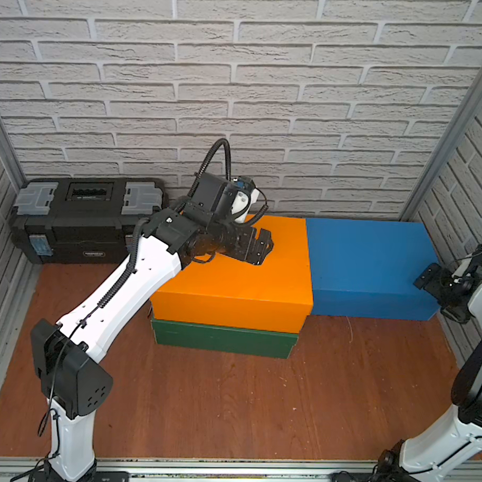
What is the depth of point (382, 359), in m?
0.948
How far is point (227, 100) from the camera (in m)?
0.960
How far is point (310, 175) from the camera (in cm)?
114.3
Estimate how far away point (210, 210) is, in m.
0.585
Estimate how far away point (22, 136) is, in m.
1.032
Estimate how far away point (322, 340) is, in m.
0.976
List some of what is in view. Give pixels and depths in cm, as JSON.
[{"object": "black plastic toolbox", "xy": [51, 220], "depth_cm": 99.0}, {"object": "green shoebox", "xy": [173, 333], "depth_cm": 89.6}]
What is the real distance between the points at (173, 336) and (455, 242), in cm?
78.2
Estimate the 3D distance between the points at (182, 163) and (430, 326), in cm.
80.7
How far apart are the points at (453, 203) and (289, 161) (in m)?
0.450
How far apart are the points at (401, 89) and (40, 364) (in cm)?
99.4
